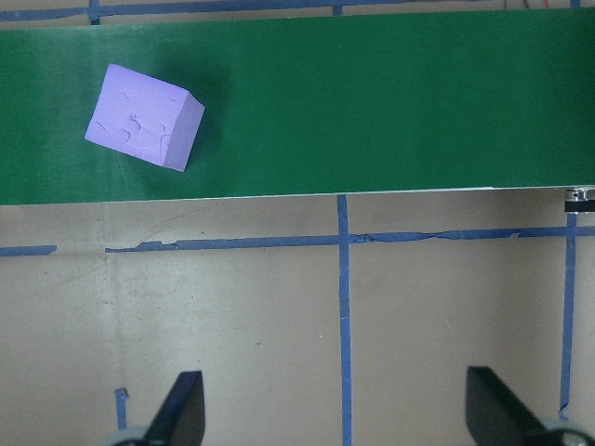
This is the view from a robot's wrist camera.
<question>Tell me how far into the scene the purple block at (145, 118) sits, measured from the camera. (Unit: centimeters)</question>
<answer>It's about 32.5cm away.</answer>
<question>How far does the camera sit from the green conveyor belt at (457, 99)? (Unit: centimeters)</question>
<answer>About 37.3cm from the camera.</answer>
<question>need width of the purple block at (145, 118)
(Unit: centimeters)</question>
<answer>It measures about 7.8cm.</answer>
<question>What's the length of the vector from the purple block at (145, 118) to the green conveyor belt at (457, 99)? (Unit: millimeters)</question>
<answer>roughly 260mm</answer>
